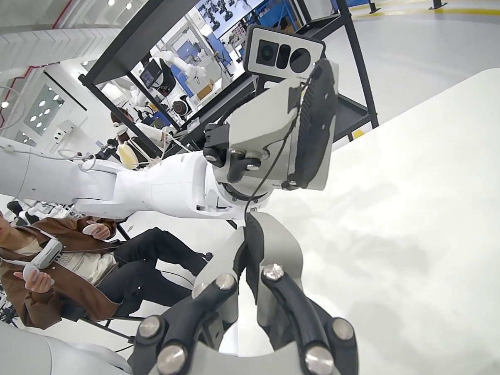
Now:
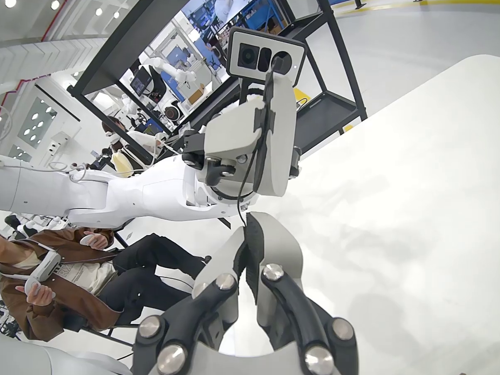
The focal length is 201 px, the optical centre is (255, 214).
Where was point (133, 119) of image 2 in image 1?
[140, 111]
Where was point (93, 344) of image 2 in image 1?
[89, 334]
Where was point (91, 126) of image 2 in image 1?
[97, 116]
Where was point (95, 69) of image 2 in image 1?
[108, 59]
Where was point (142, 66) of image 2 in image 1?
[152, 58]
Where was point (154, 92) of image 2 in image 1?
[163, 85]
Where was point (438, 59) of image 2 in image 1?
[450, 68]
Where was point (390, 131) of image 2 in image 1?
[405, 138]
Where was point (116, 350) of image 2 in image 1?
[113, 341]
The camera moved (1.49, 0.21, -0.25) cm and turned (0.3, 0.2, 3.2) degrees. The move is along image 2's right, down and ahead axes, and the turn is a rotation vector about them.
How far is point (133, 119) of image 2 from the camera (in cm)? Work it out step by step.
Match in image 1: (140, 111)
Lens distortion: too large to triangulate
Estimated depth: about 206.8 cm
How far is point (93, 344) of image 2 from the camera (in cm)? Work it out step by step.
Match in image 1: (89, 334)
Lens distortion: too large to triangulate
Estimated depth: about 165.4 cm
